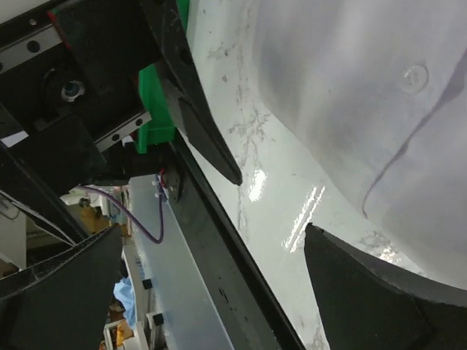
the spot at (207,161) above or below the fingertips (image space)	above
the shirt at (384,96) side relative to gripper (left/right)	right
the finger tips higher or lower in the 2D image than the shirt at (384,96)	lower
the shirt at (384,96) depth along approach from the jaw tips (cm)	7.0
